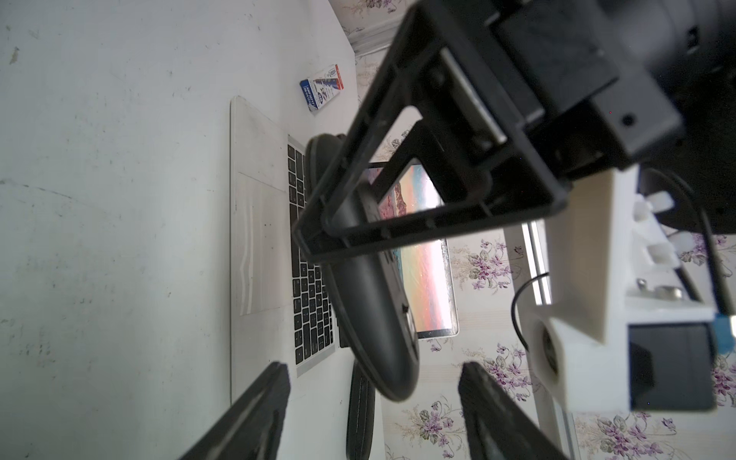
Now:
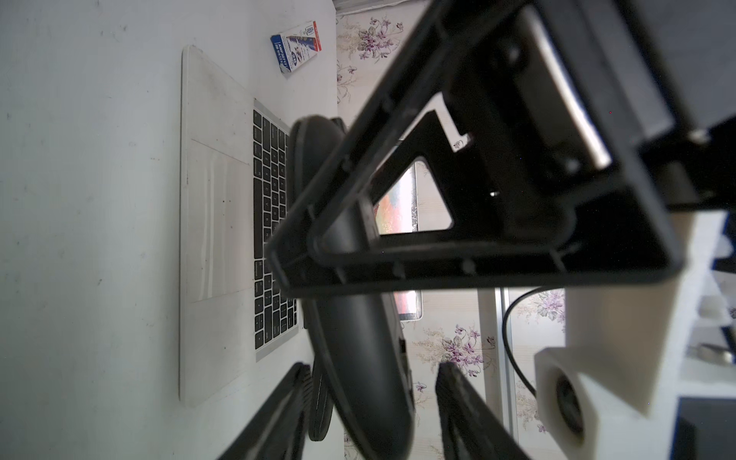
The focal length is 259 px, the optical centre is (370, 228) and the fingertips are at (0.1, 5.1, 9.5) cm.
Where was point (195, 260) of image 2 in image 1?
[242, 277]
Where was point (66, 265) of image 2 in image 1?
[145, 279]
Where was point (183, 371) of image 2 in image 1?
[234, 379]
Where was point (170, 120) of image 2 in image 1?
[221, 158]
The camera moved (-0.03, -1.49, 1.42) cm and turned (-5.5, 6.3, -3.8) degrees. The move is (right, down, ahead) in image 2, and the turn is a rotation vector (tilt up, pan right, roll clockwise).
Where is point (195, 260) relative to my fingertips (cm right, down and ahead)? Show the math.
Same point in image 1: (242, 277)
Lens distortion: small, but non-square pixels can throw off triangulation
Depth ≈ 23.7 cm
Right of the camera ≈ -16.2 cm
Down from the camera ≈ 2.7 cm
From the fingertips = (right, down, depth) - fingertips = (-16.2, 2.7, 23.7) - (0.1, 5.1, 9.5) = (-16.3, -2.4, 14.2) cm
Would the fingertips close on that exact spot? no
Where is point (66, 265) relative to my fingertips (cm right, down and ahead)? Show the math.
Same point in image 1: (145, 279)
Lens distortion: small
Corrected for the turn = (145, 279) rotated by (5.5, -6.3, 3.8) degrees = (90, 240)
Parallax in y = 240 - 265 = -25 px
Pixels from centre = 240 - 228 = 12 px
Depth = (focal length × move down - pixels from centre × move ahead) / parallax = (259 × (-1.49) - 12 × 1.42) / (-25) = (-385.91 - 17.04) / (-25) = -402.95 / (-25) = 16.1 cm
Right of the camera ≈ -19.0 cm
Down from the camera ≈ 2.1 cm
From the fingertips = (right, down, depth) - fingertips = (-19.0, 2.1, 16.1) - (0.1, 5.1, 9.5) = (-19.1, -3.0, 6.6) cm
Would the fingertips close on that exact spot? no
